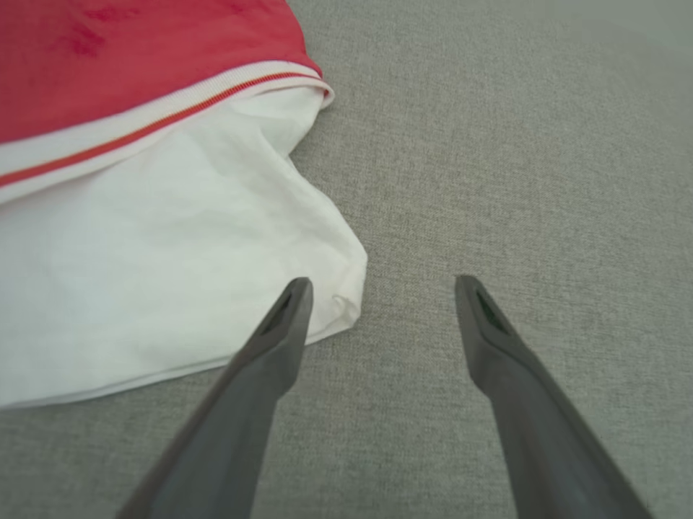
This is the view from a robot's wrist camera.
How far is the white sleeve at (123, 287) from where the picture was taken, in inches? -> 4.6 in
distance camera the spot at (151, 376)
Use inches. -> 4.5 in
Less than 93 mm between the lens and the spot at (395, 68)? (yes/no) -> no
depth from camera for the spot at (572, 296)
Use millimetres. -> 153 mm
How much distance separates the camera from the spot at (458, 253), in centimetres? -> 15.1 cm
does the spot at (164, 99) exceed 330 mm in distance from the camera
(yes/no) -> no
